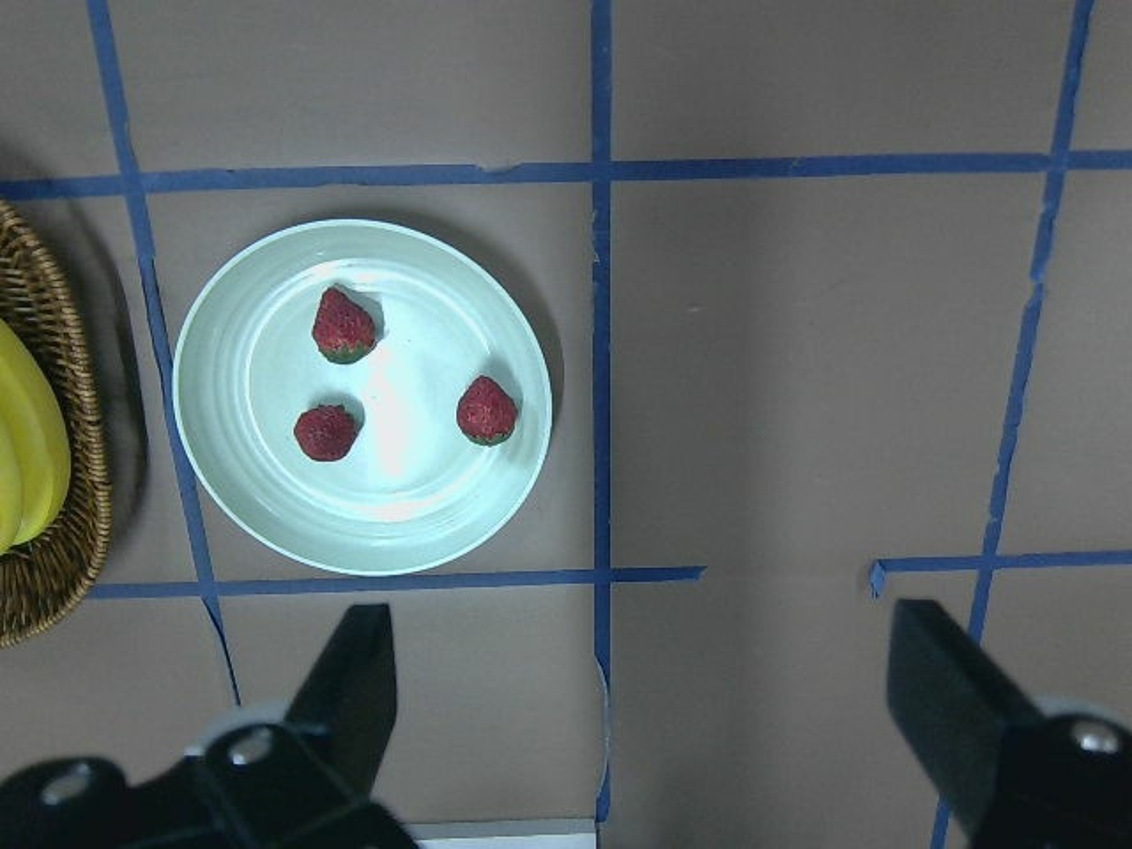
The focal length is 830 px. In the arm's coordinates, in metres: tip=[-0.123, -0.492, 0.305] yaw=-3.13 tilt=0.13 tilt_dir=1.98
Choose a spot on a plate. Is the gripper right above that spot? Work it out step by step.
Plate: at (414, 496)
Going straight down, the gripper lands at: (584, 315)
Error right in the picture: about -0.099 m
Error up in the picture: about -0.101 m
Picture right, in the arm's axes = (cos(yaw), sin(yaw)) = (cos(-3.13), sin(-3.13)) = (-1.000, -0.012)
Picture up, in the arm's axes = (-sin(yaw), cos(yaw)) = (0.012, -1.000)
Move = error right * picture right + error up * picture up = -0.099 * (-1.000, -0.012) + (-0.101) * (0.012, -1.000) = (0.098, 0.102) m
New position = tip + move = (-0.123, -0.492) + (0.098, 0.102) = (-0.025, -0.390) m
Distance to move = sqrt(0.098^2 + 0.102^2) = 0.141 m
Lined up (within 0.02 m)? 0.141 >= 0.02, so no
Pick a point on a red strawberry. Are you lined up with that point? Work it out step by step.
Red strawberry: at (485, 411)
Going straight down, the gripper lands at: (584, 315)
Error right in the picture: about -0.054 m
Error up in the picture: about -0.043 m
Picture right, in the arm's axes = (cos(yaw), sin(yaw)) = (cos(-3.13), sin(-3.13)) = (-1.000, -0.012)
Picture up, in the arm's axes = (-sin(yaw), cos(yaw)) = (0.012, -1.000)
Move = error right * picture right + error up * picture up = -0.054 * (-1.000, -0.012) + (-0.043) * (0.012, -1.000) = (0.053, 0.044) m
New position = tip + move = (-0.123, -0.492) + (0.053, 0.044) = (-0.070, -0.448) m
Distance to move = sqrt(0.053^2 + 0.044^2) = 0.069 m
Lined up (within 0.02 m)? 0.069 >= 0.02, so no
